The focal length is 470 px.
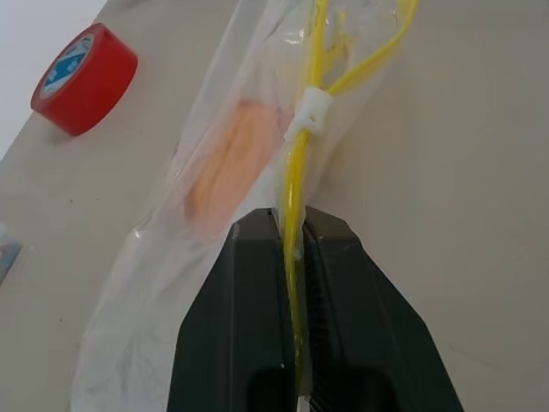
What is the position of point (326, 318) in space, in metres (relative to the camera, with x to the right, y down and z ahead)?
(0.007, 0.016, 0.067)

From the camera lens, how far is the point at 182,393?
6.1 centimetres

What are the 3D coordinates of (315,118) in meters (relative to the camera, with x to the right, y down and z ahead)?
(0.008, -0.017, 0.092)

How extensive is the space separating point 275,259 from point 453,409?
0.031 m

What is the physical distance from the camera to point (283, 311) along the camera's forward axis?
0.218ft

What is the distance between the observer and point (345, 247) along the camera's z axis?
7.6cm

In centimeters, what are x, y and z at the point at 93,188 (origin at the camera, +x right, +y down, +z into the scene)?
(-14.9, -1.4, 37.7)

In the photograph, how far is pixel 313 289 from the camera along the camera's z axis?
2.90 inches

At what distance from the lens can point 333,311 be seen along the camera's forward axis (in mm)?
67

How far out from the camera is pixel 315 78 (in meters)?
0.100

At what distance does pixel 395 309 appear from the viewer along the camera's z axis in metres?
0.069

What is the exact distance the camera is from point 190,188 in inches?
9.02

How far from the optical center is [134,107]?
1.354 ft
